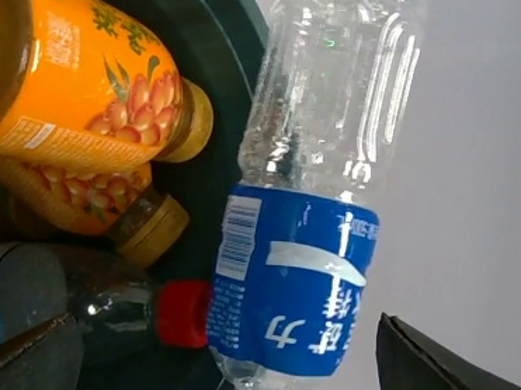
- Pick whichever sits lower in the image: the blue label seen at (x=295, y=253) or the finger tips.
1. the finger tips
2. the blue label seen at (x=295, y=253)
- 1.
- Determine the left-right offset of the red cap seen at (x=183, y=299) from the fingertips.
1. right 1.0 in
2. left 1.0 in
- 2.
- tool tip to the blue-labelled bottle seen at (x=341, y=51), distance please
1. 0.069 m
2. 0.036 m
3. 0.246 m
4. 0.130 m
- 4.
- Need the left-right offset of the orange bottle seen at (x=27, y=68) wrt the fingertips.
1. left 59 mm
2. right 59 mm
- 1.
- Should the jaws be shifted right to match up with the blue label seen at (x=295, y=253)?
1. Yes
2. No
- 1.
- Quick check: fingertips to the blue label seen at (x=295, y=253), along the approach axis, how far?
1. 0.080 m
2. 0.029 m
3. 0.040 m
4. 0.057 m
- 4.
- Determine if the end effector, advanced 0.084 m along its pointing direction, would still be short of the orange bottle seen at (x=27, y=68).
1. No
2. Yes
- 1.
